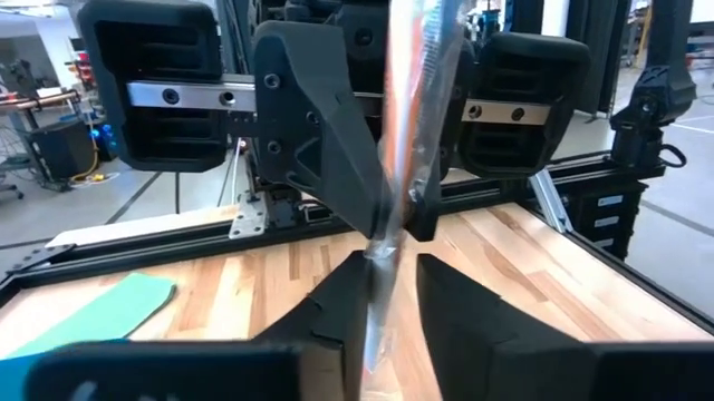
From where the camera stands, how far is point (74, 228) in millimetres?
2699

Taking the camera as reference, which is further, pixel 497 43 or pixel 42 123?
pixel 42 123

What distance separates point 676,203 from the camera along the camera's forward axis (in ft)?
7.106

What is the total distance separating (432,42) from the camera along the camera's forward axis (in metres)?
0.087

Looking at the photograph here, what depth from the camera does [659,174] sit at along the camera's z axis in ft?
2.003

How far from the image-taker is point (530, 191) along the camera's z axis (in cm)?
56.5

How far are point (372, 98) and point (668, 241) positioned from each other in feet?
7.568

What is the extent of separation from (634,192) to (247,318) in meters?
0.637

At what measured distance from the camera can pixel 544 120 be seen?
0.162m

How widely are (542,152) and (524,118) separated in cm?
2.0

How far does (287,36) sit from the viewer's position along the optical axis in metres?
0.114

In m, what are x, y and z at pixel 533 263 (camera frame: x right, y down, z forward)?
(0.206, 0.071, 0.427)

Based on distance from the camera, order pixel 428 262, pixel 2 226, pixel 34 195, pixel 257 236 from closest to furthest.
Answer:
pixel 428 262, pixel 257 236, pixel 2 226, pixel 34 195

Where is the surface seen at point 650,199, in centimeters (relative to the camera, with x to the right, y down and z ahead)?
(182.5, -2.5, 224.3)

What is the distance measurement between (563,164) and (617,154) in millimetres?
85

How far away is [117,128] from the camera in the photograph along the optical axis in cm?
13.1

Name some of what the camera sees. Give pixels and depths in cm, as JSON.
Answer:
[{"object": "toothbrush", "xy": [407, 100], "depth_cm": 8.9}]

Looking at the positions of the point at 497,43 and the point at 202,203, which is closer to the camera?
the point at 497,43
